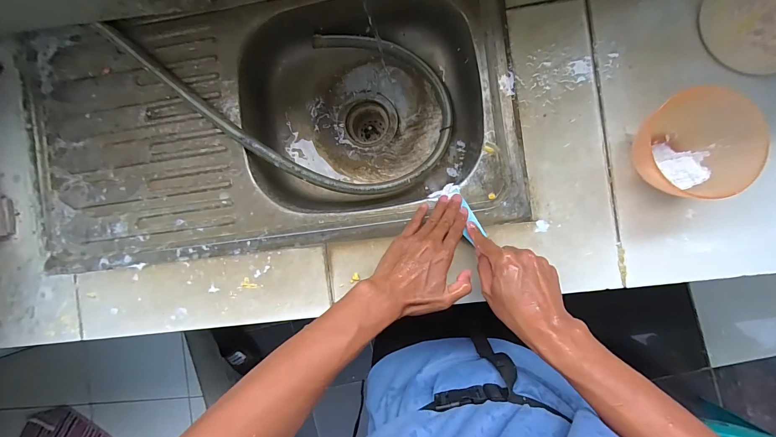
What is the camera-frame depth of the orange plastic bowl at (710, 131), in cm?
40.0
